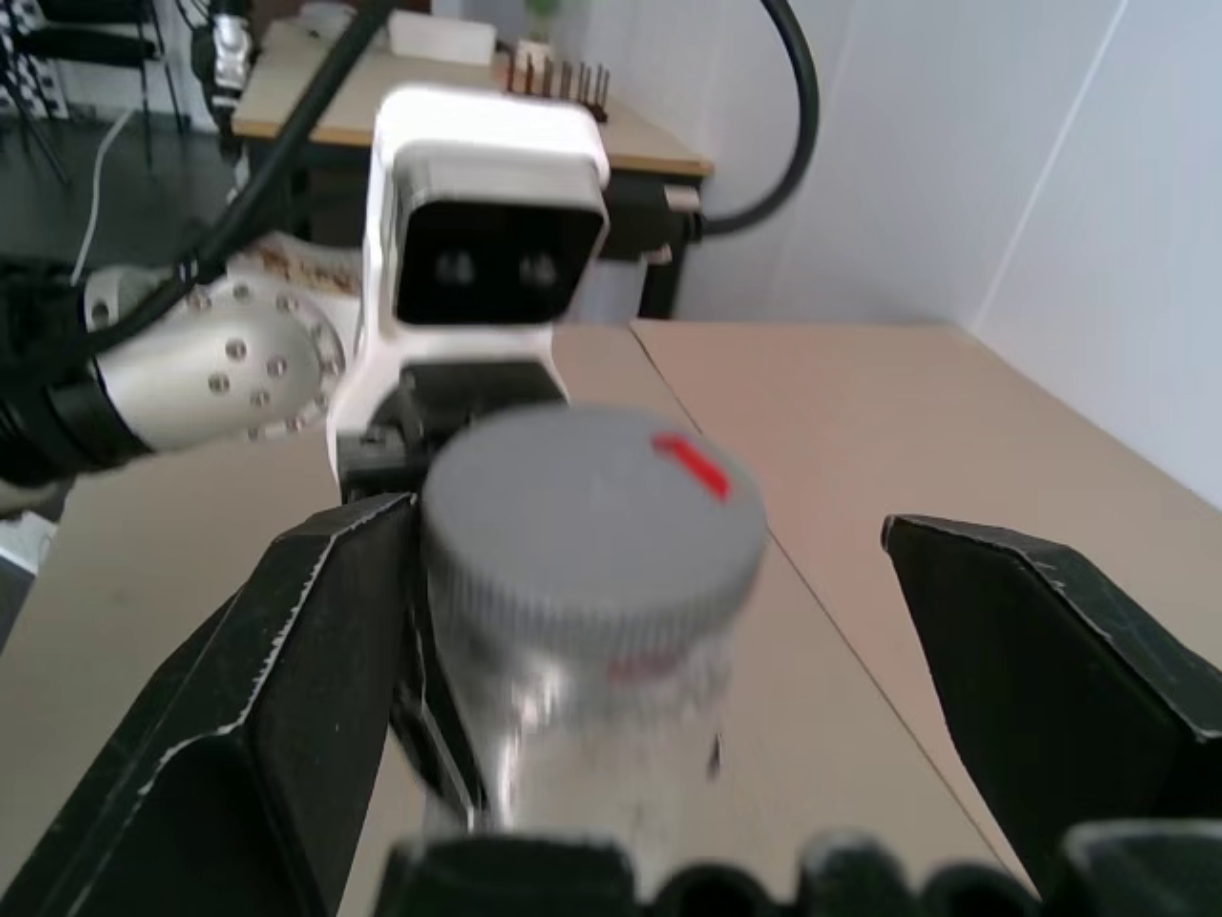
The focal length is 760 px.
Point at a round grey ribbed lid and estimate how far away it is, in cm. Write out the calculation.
Position in the image: (600, 533)
Edge pixels: (425, 521), (764, 542)
Size in pixels = √((764 - 425)² + (542 - 521)²) = 340 px
Physical size ≈ 4.4 cm
Distance = focal length × physical size / size in pixels = 760 × 4.4 / 340 = 9.8 cm
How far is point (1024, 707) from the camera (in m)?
0.073
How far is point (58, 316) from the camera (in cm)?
22.1
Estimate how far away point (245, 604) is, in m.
0.067
